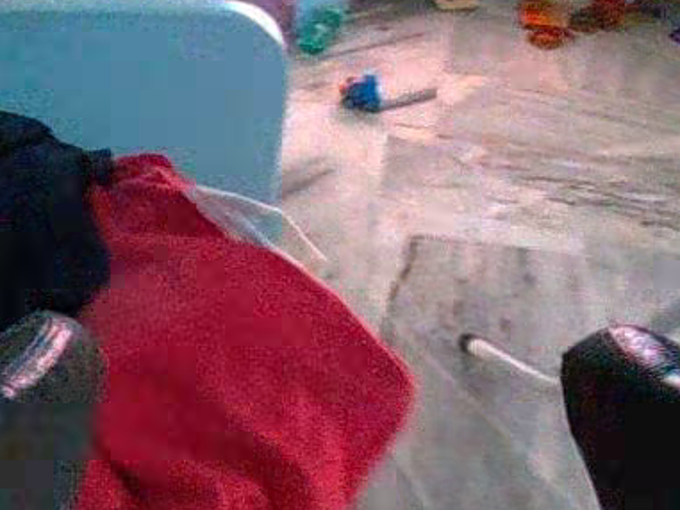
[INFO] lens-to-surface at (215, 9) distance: 14 in.
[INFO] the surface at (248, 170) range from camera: 16 in.
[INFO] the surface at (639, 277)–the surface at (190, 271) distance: 45 in.
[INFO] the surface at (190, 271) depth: 9 in.
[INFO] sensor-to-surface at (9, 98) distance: 14 in.
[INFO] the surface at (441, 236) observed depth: 51 in.
